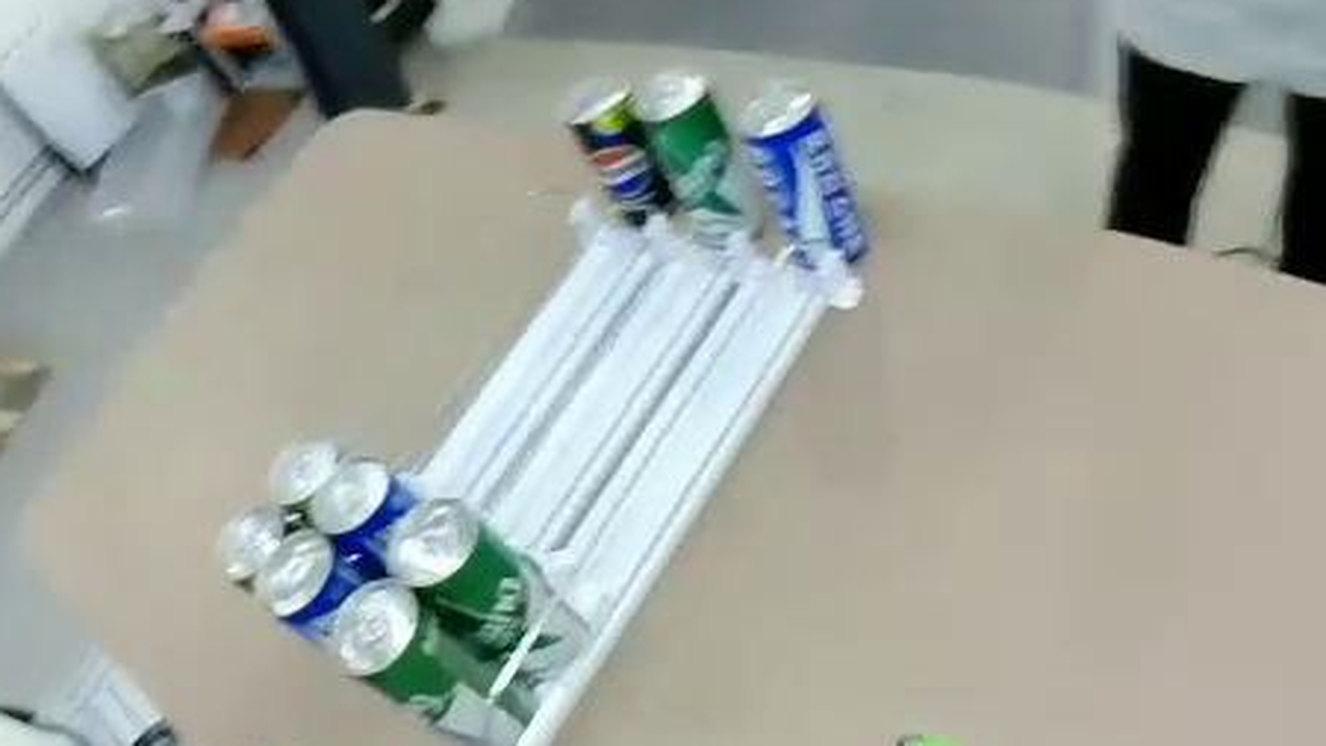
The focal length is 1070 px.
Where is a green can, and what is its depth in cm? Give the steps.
Pixel: (481, 582)
Opposite edges: (450, 626), (521, 555)
Size in pixels = √((521 - 450)² + (626 - 555)²) = 100 px
Actual size ≈ 5.3 cm
Distance = focal length × actual size / size in pixels = 1070 × 5.3 / 100 = 56.7 cm
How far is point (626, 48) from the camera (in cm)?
263.5
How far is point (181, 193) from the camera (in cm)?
314.4
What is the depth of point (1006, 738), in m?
0.499
